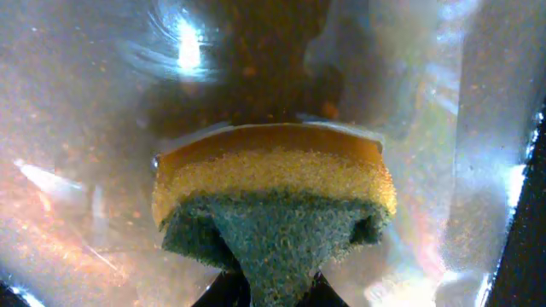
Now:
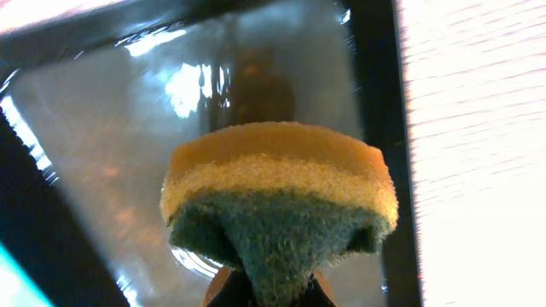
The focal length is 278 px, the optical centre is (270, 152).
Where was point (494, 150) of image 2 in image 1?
out of view
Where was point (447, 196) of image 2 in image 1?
out of view
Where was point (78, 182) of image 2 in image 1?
out of view
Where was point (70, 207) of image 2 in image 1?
out of view
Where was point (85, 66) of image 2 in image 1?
out of view
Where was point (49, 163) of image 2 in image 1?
out of view
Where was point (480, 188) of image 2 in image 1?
out of view
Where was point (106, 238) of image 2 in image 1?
[45, 282]
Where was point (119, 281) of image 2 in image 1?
out of view
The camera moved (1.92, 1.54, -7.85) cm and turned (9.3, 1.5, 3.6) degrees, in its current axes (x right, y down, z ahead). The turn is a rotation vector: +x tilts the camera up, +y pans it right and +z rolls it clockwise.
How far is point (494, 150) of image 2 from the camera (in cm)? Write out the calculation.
Same point in image 1: out of view, so can't triangulate
Estimated depth ≈ 17.7 cm
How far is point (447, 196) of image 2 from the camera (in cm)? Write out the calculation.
Same point in image 1: out of view, so can't triangulate
Estimated depth ≈ 18.6 cm
